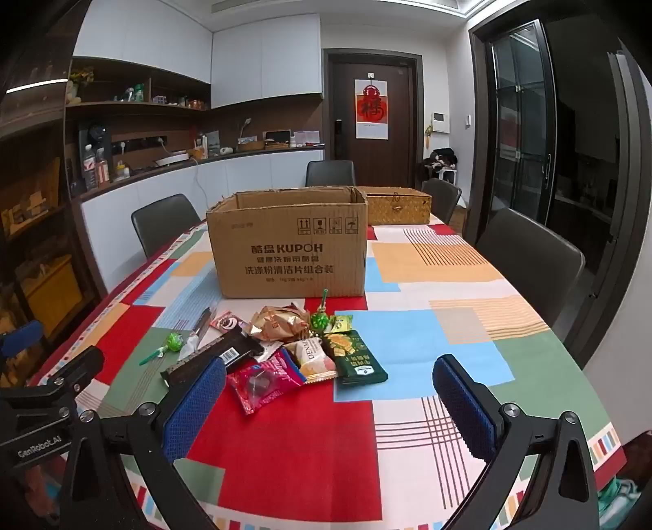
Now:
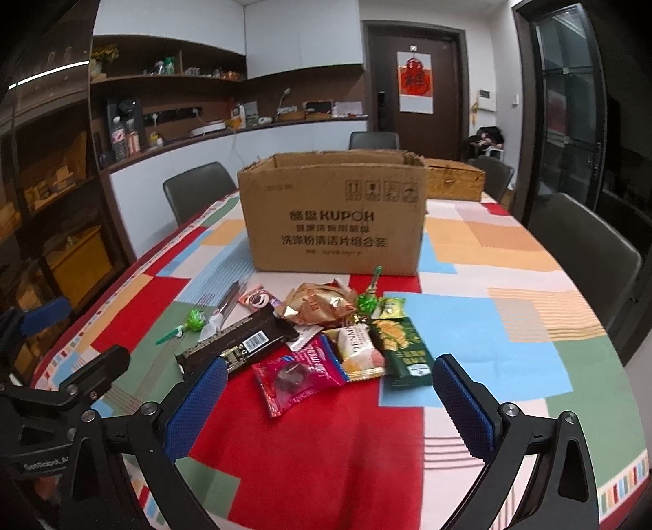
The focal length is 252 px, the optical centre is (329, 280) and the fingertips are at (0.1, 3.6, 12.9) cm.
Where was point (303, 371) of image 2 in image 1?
[269, 376]
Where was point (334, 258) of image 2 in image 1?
[290, 284]
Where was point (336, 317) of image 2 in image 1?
[294, 333]
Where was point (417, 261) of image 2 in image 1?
[362, 283]
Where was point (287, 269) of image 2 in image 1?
[251, 296]
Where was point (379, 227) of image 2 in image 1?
[326, 256]
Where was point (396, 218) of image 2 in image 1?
[341, 248]
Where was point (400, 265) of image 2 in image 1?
[347, 287]
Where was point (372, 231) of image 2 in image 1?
[321, 260]
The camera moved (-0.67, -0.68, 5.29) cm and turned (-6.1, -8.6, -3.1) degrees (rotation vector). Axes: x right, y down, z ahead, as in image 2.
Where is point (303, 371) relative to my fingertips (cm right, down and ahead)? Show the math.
Match in image 1: (269, 376)
Lens distortion: too large to triangulate
Estimated depth ≈ 19.4 cm
Right of the camera ≈ -2.1 cm
Down from the camera ≈ 7.3 cm
From the fingertips = (right, down, depth) - fingertips = (-2.1, 7.3, 19.4) - (0.1, 3.6, 12.9) = (-2.2, 3.7, 6.5) cm
Between the fingers? no
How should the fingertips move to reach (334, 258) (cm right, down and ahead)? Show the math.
Match in image 1: (290, 284)
Lens distortion: small
Corrected for the turn = (290, 284) rotated by (6.1, 8.6, 3.1) degrees = (329, 256)
Shift in x = 329 - 334 = -5 px, too small to triangulate
Estimated depth ≈ 33.1 cm
Right of the camera = (x - centre x) × depth / focal length = (334 - 329) × 33.1 / 252 = 0.7 cm
Down from the camera = (y - centre y) × depth / focal length = (258 - 280) × 33.1 / 252 = -2.9 cm
From the fingertips = (right, down, depth) - fingertips = (0.7, -2.9, 33.1) - (0.1, 3.6, 12.9) = (0.6, -6.5, 20.2) cm
Between the fingers? no
